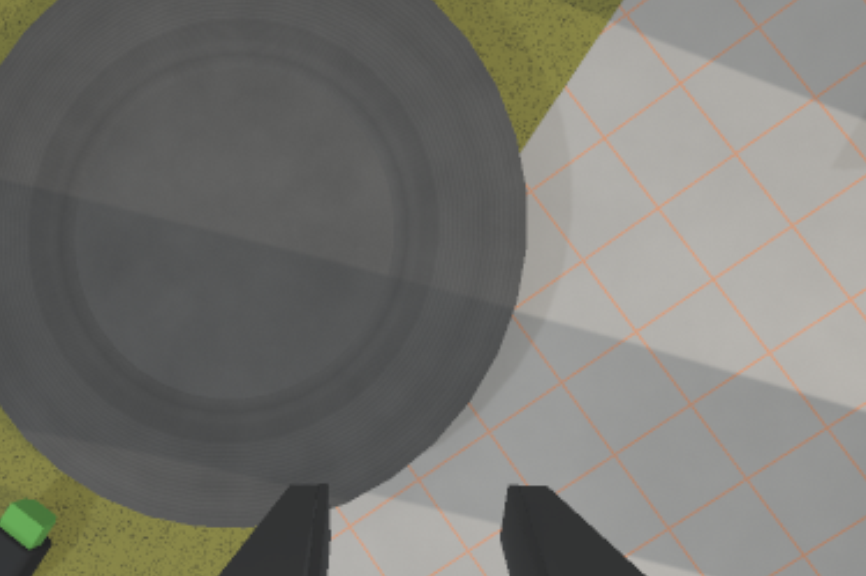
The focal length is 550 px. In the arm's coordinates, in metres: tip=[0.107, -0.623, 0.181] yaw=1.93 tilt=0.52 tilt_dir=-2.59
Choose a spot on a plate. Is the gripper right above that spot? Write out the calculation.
Plate: pixel (237, 225)
Spot straight below the gripper: (423, 435)
Gap right in the picture ≈ -0.085 m
Gap up in the picture ≈ 0.092 m
Picture right, in the arm's axes = (cos(yaw), sin(yaw)) = (cos(1.93), sin(1.93)) = (-0.352, 0.936)
Picture up, in the arm's axes = (-sin(yaw), cos(yaw)) = (-0.936, -0.352)
Move = gap right · picture right + gap up · picture up = -0.085 · (-0.352, 0.936) + 0.092 · (-0.936, -0.352) = (-0.056, -0.112) m
Goal = tip + move = (0.107, -0.623) + (-0.056, -0.112) = (0.051, -0.735) m
Distance to move = √((-0.056)² + (-0.112)²) = 0.125 m
Lined up (within 0.02 m)? 0.125 ≥ 0.02, so no
